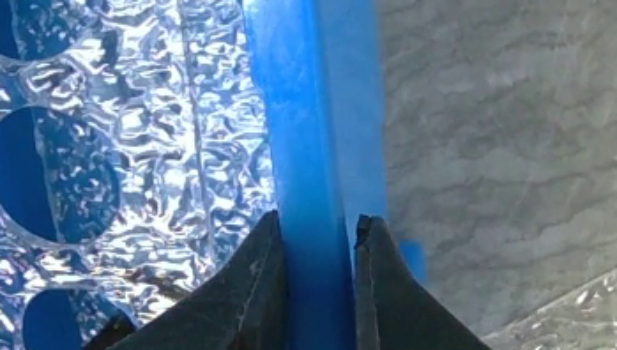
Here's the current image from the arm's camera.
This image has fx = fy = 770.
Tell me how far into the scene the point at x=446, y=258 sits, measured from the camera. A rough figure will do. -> ~0.24 m.
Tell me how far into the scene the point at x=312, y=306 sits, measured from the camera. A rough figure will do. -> ~0.13 m.
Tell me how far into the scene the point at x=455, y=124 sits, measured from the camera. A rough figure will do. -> ~0.23 m.
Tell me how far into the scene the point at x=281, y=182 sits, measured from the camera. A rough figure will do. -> ~0.12 m.
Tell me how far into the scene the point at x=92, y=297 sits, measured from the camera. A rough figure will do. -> ~0.20 m.
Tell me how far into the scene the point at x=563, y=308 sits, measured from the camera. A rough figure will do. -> ~0.24 m.
